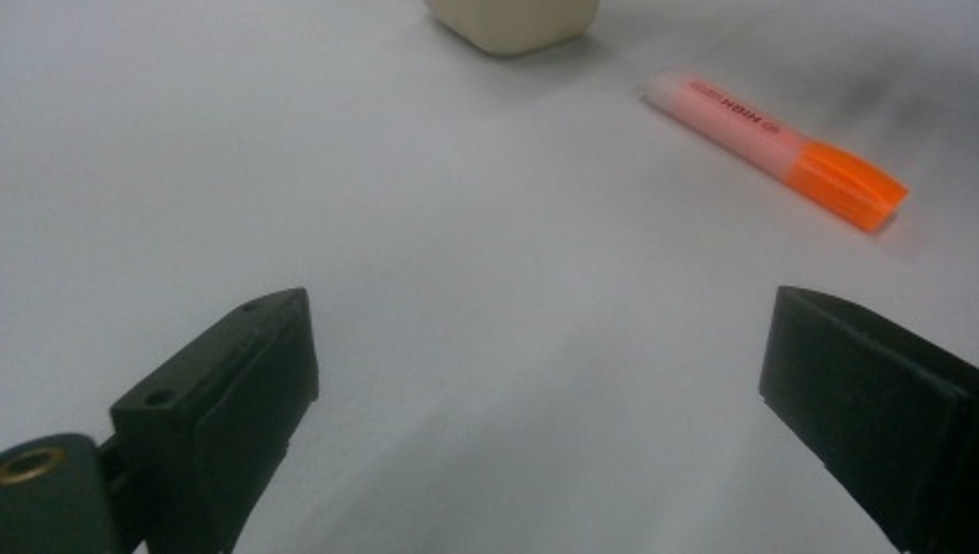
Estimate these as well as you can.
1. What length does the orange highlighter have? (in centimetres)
11.5 centimeters.
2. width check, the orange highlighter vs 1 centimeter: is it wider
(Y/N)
Y.
